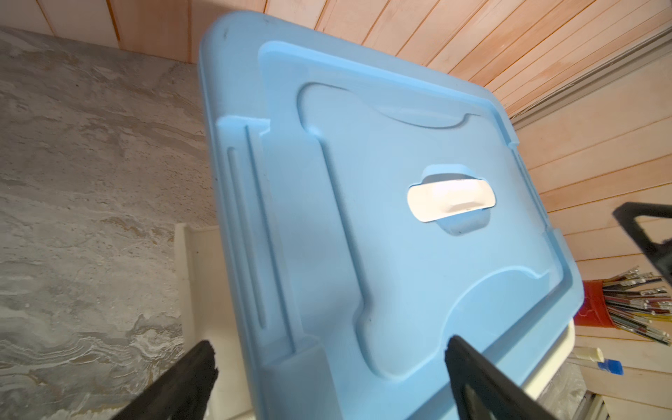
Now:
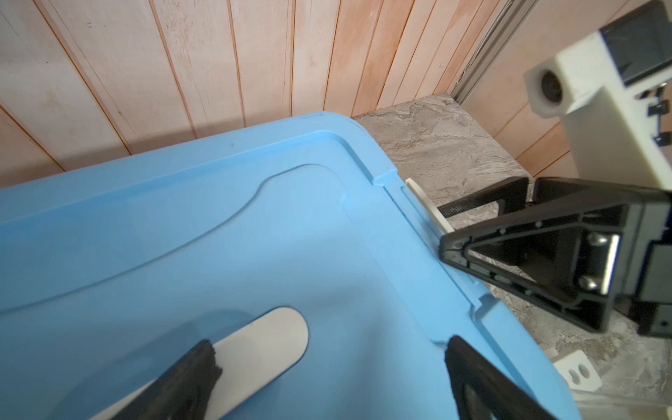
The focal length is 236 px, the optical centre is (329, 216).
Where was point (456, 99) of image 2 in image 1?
hidden
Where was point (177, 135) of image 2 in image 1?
hidden
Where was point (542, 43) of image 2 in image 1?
[577, 125]
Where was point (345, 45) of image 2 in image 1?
[472, 59]
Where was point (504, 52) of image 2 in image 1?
[548, 117]
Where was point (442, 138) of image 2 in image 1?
hidden
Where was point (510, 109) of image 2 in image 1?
[531, 162]
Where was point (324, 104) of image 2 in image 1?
hidden
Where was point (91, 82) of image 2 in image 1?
out of view
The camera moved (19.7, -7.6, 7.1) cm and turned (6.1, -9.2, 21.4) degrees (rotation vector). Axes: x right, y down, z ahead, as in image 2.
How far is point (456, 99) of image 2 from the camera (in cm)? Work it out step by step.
Match in image 1: hidden, so can't triangulate
Estimated depth ~ 61.9 cm
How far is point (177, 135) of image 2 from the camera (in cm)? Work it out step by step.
Match in image 1: hidden, so can't triangulate
Estimated depth ~ 31.0 cm
